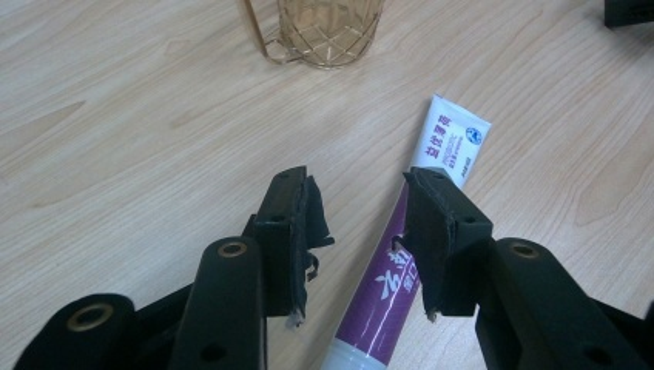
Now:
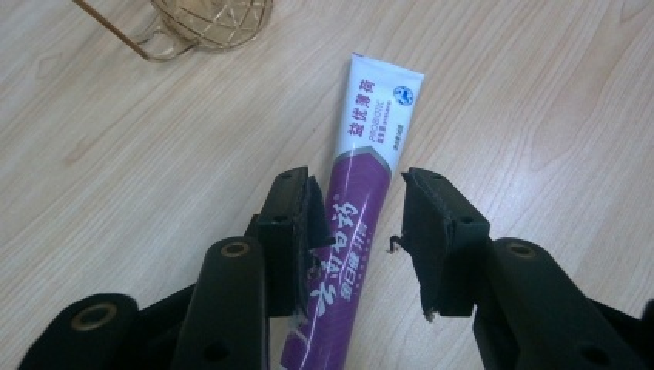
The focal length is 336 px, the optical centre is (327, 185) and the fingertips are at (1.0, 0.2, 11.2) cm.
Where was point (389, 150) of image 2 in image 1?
[458, 175]
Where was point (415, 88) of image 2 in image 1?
[483, 132]
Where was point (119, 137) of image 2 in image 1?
[221, 115]
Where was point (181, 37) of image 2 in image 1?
[293, 49]
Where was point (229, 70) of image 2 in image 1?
[325, 83]
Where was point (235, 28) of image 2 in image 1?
[342, 51]
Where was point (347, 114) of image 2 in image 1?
[426, 138]
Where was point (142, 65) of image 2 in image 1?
[254, 63]
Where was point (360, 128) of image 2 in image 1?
[435, 152]
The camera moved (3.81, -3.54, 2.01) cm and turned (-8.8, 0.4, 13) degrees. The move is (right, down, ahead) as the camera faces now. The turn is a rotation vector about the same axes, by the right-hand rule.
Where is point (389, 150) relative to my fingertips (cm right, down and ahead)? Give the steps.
Match in image 1: (458, 175)
Lens distortion: small
Without the rotation = (458, 175) rotated by (8.8, -0.4, -13) degrees = (447, 93)
Shift in x = 447 - 389 = 58 px
Pixels from centre = 447 - 327 = 120 px
Depth = (focal length * move right - pixels from centre * move ahead) / shift = (336 * 3.81 - 120 * 2.01) / 58 = (1280.16 - 241.2) / 58 = 1038.96 / 58 = 17.9 cm
Right of the camera = (x - centre x) * depth / focal length = (389 - 327) * 17.9 / 336 = 3.3 cm
Down from the camera = (y - centre y) * depth / focal length = (150 - 185) * 17.9 / 336 = -1.9 cm
Offset = (right, down, depth) - fingertips = (3.3, -1.9, 17.9) - (1.0, 0.2, 11.2) = (2.3, -2.1, 6.7) cm
Would the fingertips close on that exact spot? no
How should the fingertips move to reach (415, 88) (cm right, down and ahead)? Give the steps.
Match in image 1: (483, 132)
Lens distortion: small
Without the rotation = (483, 132) rotated by (8.8, -0.4, -13) degrees = (465, 42)
Shift in x = 465 - 415 = 50 px
Pixels from centre = 465 - 327 = 138 px
Depth = (focal length * move right - pixels from centre * move ahead) / shift = (336 * 3.81 - 138 * 2.01) / 50 = (1280.16 - 277.38) / 50 = 1002.78 / 50 = 20.1 cm
Right of the camera = (x - centre x) * depth / focal length = (415 - 327) * 20.1 / 336 = 5.3 cm
Down from the camera = (y - centre y) * depth / focal length = (88 - 185) * 20.1 / 336 = -5.8 cm
Offset = (right, down, depth) - fingertips = (5.3, -5.8, 20.1) - (1.0, 0.2, 11.2) = (4.3, -6.0, 8.9) cm
Would the fingertips close on that exact spot? no
